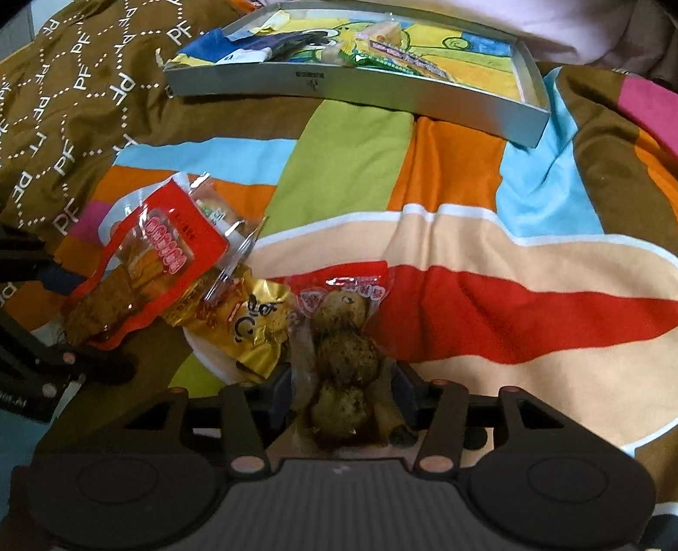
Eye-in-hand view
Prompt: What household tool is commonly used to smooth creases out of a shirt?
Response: An iron

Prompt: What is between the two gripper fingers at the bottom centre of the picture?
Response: A clear packet of round brown lumps

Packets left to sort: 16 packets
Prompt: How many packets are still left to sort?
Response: 16 packets

Prompt: For my depth test, please say which of the soft quilt @ (469,236) and the grey tray @ (384,90) is the farther object.
Response: It would be the grey tray.

Prompt: Depth-wise, which is further back, the point at (337,205) or the point at (504,60)?
Response: The point at (504,60) is deeper.

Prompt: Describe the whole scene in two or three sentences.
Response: A black gripper is positioned over a clear packet holding three round brown lumps, with other snack-like packets beside it. They lie on a cloth with colourful wavy patches and stripes. At the back is a shallow grey-sided tray with a yellow patterned inside, holding several more packets.

Prompt: What's the camera's distance to the point at (311,41)?
Response: Looks like 310 mm.

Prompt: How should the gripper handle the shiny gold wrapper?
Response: Grip it gently so that the wrapper does not tear and its contents are not crushed.

